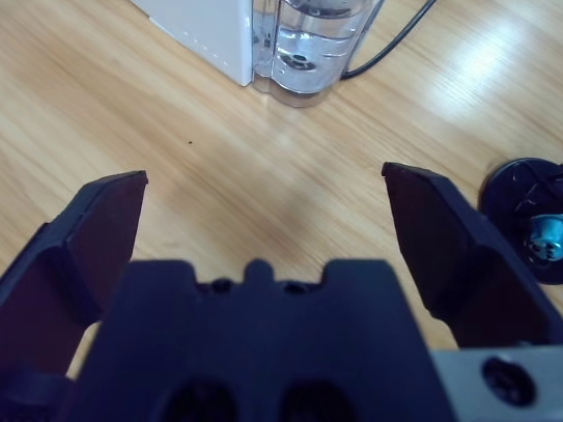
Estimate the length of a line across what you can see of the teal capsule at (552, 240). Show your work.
True span ≈ 3.5 cm
Opposite edges: (552, 215), (552, 261)
Span in pixels = 261 - 215 = 46 px
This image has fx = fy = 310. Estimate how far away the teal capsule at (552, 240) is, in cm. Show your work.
Distance = focal length · true span / span in pixels = 310 · 3.5 / 46 = 23.6 cm
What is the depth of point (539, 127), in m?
0.291
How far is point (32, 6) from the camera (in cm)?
31.3
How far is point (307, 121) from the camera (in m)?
0.286
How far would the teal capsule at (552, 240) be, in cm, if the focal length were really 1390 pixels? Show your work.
Distance = focal length · true span / span in pixels = 1390 · 3.5 / 46 = 105.8 cm
